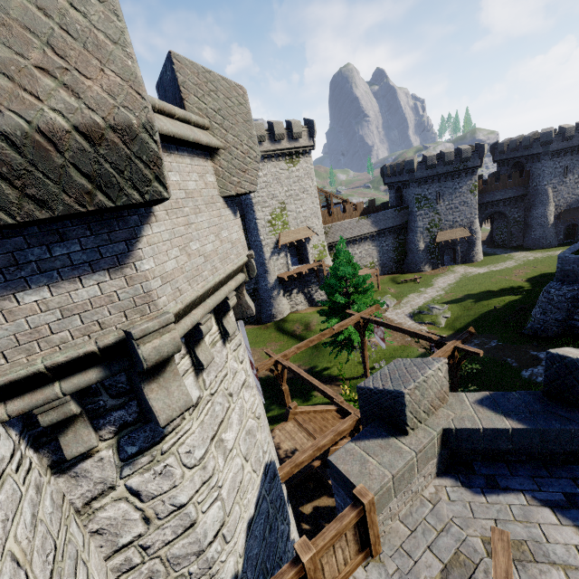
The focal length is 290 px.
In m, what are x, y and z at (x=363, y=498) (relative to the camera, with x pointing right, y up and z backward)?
(1.07, -3.05, -4.21)

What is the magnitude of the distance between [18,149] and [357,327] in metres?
17.4

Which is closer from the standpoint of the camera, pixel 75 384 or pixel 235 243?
pixel 75 384

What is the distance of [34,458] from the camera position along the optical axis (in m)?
3.17

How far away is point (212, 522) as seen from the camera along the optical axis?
191 inches

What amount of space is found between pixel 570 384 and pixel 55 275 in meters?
7.79

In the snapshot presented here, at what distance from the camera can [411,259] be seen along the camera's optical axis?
153 feet

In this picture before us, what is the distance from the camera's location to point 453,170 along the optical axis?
4200cm

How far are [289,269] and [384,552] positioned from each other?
33.5 m

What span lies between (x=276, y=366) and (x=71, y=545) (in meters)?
12.2

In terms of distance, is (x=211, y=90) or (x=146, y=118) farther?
(x=211, y=90)

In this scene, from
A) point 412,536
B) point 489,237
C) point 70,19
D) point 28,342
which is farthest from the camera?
point 489,237

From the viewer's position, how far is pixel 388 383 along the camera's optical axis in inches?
218

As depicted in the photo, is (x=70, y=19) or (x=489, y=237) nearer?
(x=70, y=19)

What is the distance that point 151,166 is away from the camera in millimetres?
2629

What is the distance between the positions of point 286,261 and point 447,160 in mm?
27406

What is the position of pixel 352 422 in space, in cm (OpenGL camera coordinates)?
(217, -457, -999)

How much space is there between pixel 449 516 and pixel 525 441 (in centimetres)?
186

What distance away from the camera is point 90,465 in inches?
143

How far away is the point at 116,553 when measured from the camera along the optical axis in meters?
3.98

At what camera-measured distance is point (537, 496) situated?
4898mm

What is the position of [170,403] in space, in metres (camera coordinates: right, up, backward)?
(-1.50, -1.45, -3.66)

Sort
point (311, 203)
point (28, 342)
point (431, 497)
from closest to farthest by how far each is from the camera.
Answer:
point (28, 342), point (431, 497), point (311, 203)
